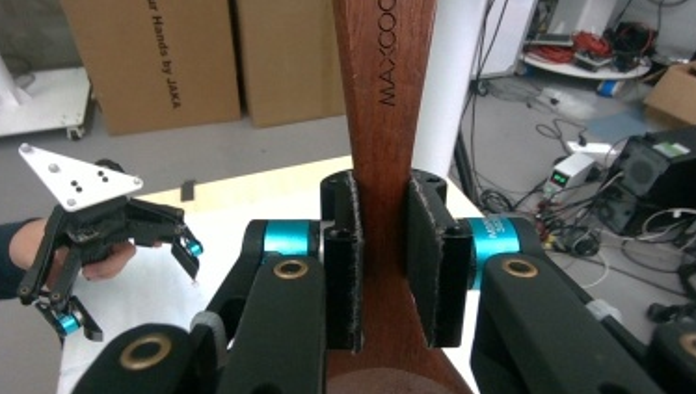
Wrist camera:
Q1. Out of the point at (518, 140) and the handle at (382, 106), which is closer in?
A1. The handle at (382, 106) sits closer.

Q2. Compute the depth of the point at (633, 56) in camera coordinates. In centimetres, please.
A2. Approximately 238.4 cm.

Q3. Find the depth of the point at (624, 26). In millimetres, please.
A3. The camera is 2454 mm from the point at (624, 26).

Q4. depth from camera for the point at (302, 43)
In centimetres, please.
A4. Close to 171.4 cm.

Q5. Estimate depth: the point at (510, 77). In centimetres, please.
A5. 246.1 cm, roughly.

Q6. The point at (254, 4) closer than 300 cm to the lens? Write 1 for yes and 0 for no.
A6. 1

